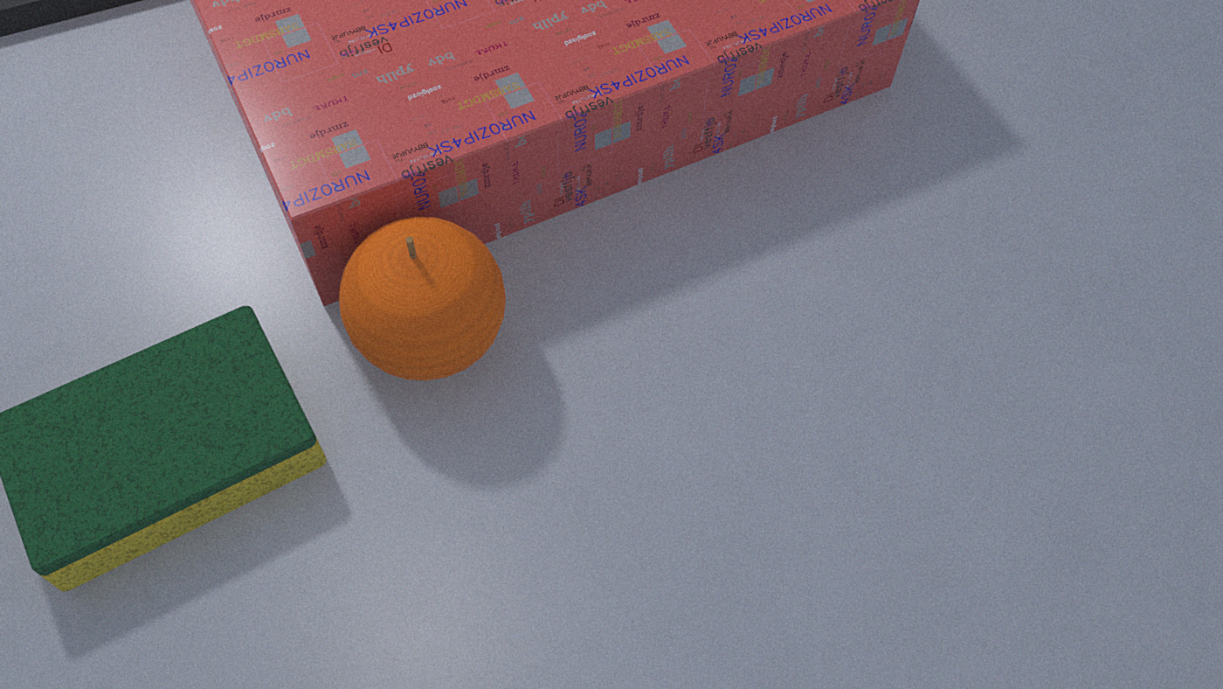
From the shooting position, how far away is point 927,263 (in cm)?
46.3

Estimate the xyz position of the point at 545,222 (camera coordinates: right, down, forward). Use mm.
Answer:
(-28, -51, 469)

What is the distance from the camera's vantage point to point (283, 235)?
463 mm

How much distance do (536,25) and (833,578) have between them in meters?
0.24

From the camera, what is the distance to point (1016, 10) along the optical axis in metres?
0.54

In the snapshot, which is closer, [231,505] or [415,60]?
[231,505]

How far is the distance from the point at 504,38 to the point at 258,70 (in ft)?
0.31

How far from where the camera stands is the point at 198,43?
51.5cm

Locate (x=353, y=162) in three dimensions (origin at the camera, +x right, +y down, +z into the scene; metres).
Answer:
(-0.094, -0.067, 0.408)

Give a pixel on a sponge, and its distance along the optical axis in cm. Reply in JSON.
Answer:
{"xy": [152, 448], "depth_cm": 38.8}

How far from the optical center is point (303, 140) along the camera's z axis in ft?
1.35

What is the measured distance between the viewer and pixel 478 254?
40.3 cm

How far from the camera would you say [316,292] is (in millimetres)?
450

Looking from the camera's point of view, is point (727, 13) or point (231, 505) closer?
point (231, 505)

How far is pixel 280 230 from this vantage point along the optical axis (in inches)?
18.28

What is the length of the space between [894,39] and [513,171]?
17.9cm

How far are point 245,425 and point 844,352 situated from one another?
0.745 ft
